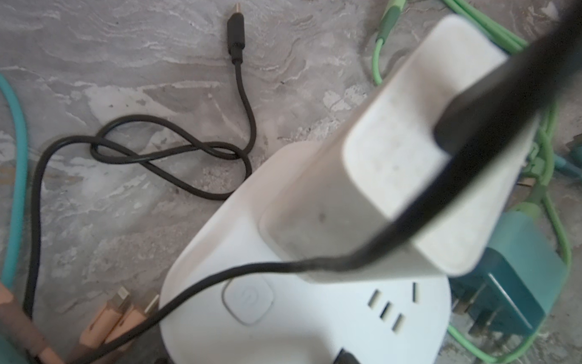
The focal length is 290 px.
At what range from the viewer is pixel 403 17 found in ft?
0.707

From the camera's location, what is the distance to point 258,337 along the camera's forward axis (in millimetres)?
89

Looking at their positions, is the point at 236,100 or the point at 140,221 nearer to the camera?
the point at 140,221

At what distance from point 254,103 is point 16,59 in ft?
0.346

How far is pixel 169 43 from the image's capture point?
14.2 centimetres

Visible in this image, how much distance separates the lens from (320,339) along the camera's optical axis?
97 mm

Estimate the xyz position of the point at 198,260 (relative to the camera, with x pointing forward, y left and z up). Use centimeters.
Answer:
(9.0, 3.1, -2.4)

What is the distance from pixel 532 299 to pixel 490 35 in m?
0.183

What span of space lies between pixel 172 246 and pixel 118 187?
33 millimetres

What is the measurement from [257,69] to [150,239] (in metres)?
0.099

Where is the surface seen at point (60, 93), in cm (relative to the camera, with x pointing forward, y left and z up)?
(11.5, 10.0, 3.6)

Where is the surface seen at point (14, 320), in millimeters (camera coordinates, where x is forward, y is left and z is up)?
(74, 85, -40)

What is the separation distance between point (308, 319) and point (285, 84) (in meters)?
0.114

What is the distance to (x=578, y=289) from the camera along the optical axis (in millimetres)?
204

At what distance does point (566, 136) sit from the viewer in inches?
9.73

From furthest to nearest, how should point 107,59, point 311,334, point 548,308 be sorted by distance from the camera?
point 548,308 → point 107,59 → point 311,334

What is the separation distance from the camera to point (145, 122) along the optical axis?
125 millimetres

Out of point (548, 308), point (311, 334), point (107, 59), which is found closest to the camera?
point (311, 334)

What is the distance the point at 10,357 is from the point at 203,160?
0.094 m

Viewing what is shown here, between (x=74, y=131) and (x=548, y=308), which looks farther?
(x=548, y=308)

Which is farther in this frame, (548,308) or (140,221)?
(548,308)

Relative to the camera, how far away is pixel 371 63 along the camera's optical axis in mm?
191

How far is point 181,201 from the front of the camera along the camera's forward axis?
0.122m
